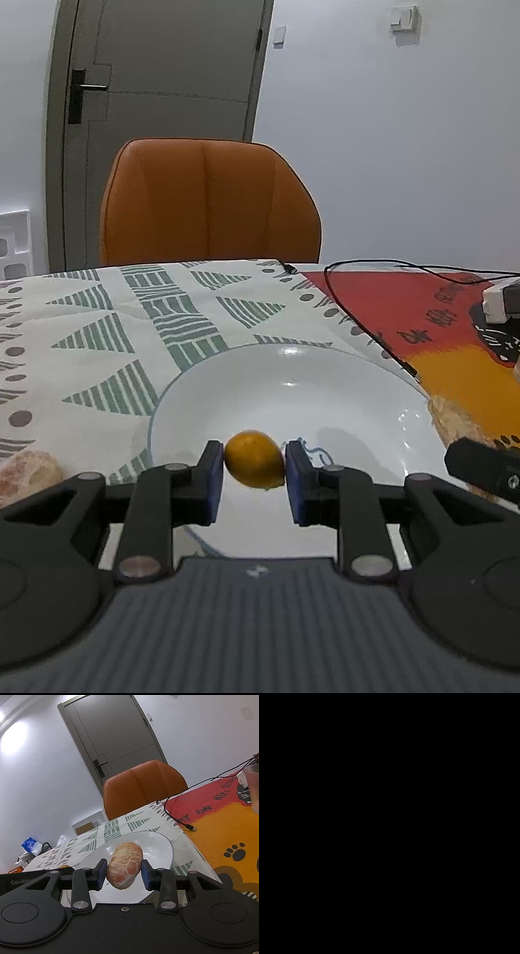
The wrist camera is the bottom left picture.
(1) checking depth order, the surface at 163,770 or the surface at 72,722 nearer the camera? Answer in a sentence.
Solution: Comparing the surface at 163,770 with the surface at 72,722, the nearer to the camera is the surface at 163,770.
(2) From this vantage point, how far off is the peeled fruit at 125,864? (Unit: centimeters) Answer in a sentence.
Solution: The image puts the peeled fruit at 125,864 at a depth of 11.8cm.
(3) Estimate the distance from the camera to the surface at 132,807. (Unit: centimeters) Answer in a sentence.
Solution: The z-distance from the camera to the surface at 132,807 is 79.7cm.
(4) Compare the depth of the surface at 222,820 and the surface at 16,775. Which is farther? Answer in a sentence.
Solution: As for the surface at 222,820 and the surface at 16,775, the farther away is the surface at 16,775.
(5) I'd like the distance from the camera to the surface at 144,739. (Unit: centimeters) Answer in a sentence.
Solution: The distance between the camera and the surface at 144,739 comes out to 152.1cm.
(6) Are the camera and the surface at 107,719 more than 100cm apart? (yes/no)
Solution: yes
